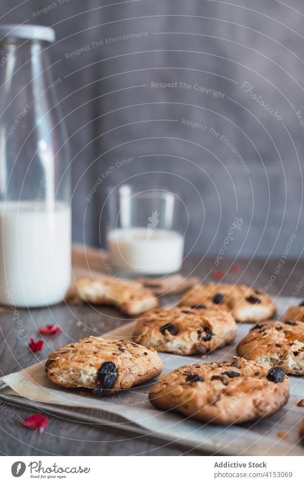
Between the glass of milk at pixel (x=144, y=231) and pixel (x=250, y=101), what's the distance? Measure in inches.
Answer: 11.3in
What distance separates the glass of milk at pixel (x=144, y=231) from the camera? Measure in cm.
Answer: 84.2cm
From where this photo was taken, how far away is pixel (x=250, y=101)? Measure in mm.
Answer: 1030mm
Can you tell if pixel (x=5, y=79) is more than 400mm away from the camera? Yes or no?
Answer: Yes
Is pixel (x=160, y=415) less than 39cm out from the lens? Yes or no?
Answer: No
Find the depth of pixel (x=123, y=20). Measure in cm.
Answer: 101.3cm
